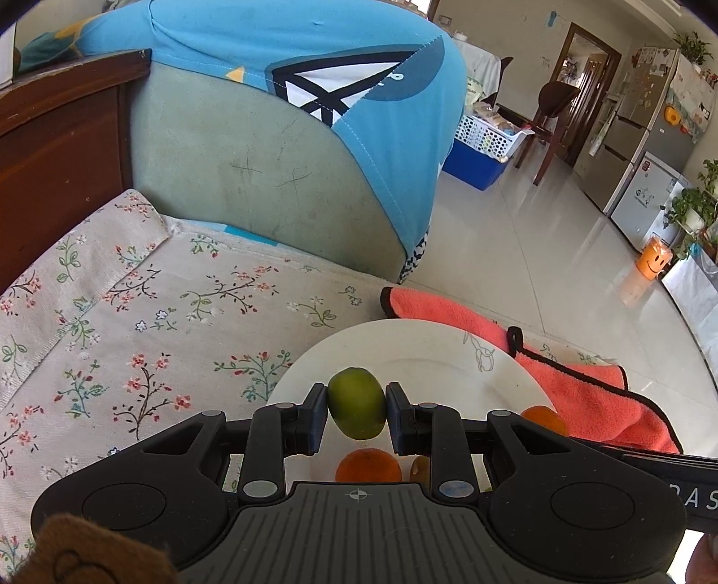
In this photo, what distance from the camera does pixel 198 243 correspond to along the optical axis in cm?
28.4

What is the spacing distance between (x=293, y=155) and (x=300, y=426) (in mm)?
238

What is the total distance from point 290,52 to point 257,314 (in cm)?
21.2

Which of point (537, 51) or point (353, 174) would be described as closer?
point (353, 174)

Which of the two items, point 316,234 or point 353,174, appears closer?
point 353,174

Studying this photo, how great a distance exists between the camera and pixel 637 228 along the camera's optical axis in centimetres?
189.4

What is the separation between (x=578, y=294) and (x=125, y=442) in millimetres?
1415

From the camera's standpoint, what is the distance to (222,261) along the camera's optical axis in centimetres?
28.3

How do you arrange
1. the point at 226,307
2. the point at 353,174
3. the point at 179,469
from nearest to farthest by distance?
the point at 179,469, the point at 226,307, the point at 353,174

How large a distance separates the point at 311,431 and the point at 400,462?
0.102 metres

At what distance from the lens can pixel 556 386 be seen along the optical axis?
231 millimetres

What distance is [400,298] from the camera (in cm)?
26.1

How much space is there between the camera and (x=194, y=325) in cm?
22.6

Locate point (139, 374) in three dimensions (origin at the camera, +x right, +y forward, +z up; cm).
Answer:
(-14.6, 18.5, -4.2)

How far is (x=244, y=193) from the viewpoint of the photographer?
0.976 ft

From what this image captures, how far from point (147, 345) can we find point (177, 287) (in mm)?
65

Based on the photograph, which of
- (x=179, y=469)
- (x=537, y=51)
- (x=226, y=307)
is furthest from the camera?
(x=537, y=51)

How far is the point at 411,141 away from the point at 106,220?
0.904 feet

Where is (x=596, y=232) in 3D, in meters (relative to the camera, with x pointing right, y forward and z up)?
(1.618, 1.844, 0.537)

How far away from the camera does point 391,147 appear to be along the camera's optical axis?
245mm

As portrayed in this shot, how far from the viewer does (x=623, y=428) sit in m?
0.208

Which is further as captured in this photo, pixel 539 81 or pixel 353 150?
pixel 539 81

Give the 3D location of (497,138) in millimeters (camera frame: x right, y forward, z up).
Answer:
(652, 1349, 817)
